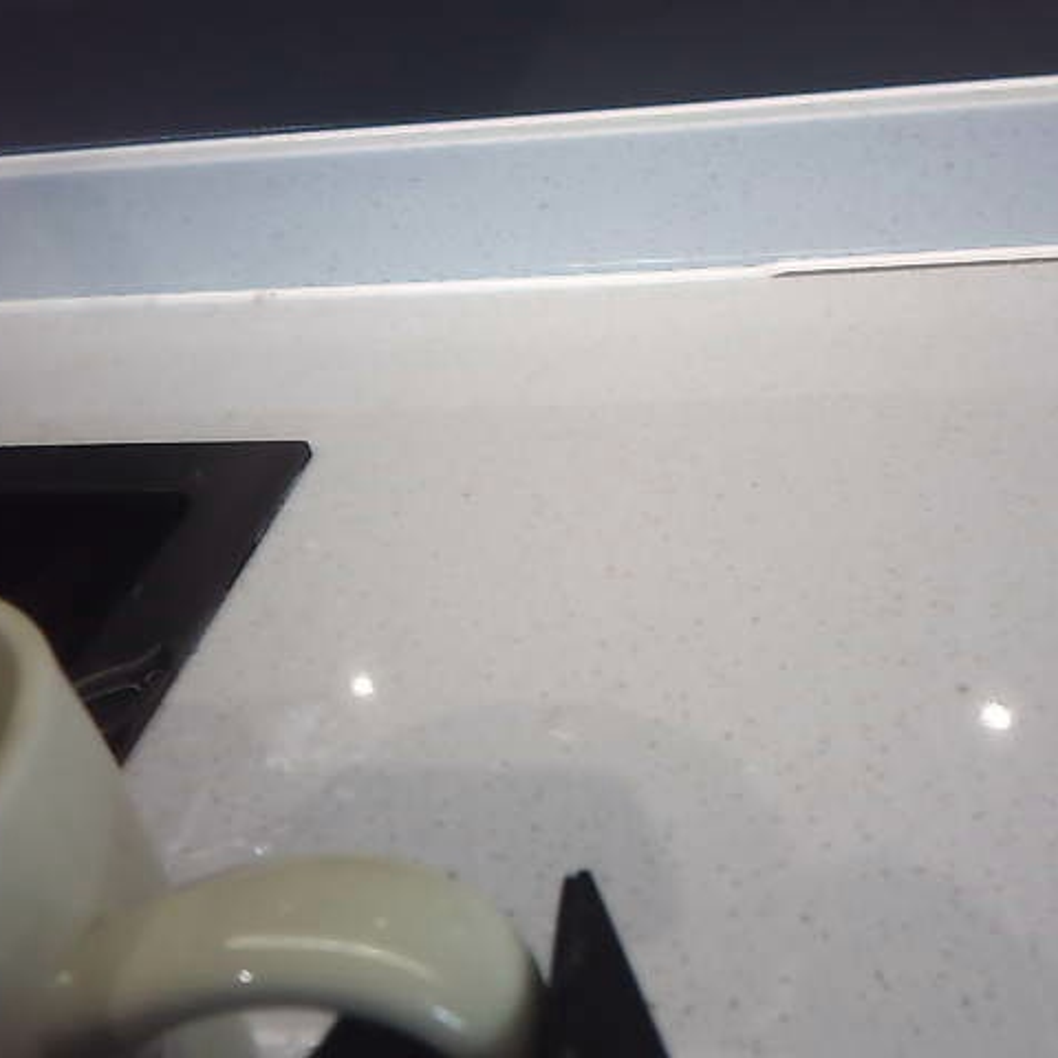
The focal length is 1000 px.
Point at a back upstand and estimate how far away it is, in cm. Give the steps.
Pixel: (602, 210)
Edge pixels: (601, 118), (611, 272)
Size in the image = √((611 − 601)² + (272 − 118)²) = 154 px
Physical size ≈ 5.2 cm
Distance from the camera = focal length × physical size ÷ size in the image = 1000 × 5.2 ÷ 154 = 33.8 cm
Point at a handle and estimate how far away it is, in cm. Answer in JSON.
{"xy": [314, 937], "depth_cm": 7.7}
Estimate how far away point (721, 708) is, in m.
0.206
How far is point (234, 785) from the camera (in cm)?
20.5
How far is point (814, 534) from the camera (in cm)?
24.5
